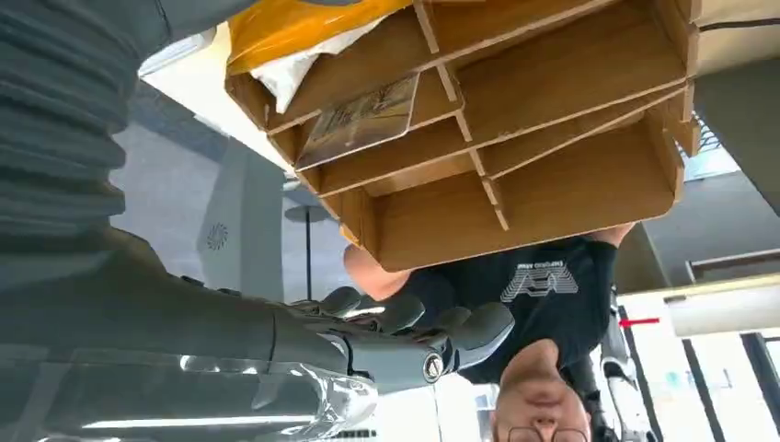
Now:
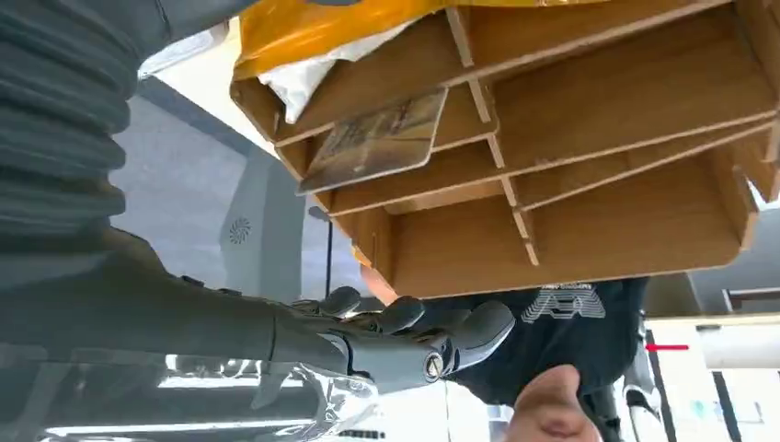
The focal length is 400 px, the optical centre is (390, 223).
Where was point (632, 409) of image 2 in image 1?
[610, 380]
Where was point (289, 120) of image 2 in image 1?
[279, 110]
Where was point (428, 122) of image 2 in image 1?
[404, 101]
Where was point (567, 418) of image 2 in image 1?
[550, 389]
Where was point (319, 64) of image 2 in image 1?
[306, 58]
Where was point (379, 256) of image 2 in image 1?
[365, 235]
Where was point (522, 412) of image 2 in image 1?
[508, 387]
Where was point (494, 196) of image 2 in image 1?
[466, 173]
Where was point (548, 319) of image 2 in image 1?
[525, 297]
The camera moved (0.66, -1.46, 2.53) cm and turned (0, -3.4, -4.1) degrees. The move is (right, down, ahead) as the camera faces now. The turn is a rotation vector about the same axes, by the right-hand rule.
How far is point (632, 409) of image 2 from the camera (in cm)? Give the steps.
In image 1: (610, 380)
Lens distortion: small
With the camera's turn undone = (610, 380) rotated by (0, 3.4, 4.1) degrees = (630, 402)
Disparity in y = 402 − 409 = -7 px, too small to triangulate
Depth by eye ≈ 148.8 cm
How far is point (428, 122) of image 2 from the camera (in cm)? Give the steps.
In image 1: (404, 101)
Lens distortion: small
With the camera's turn undone = (404, 101) rotated by (0, 3.4, 4.1) degrees = (437, 103)
Disparity in y = 103 − 122 = -19 px
Pixels from centre = 103 − 223 = -120 px
Depth = (focal length × move down − pixels from centre × move ahead) / disparity = (400 × (-1.46) − (-120) × 2.53) / (-19) = (-584 − (-303.6)) / (-19) = -280.4 / (-19) = 14.8 cm
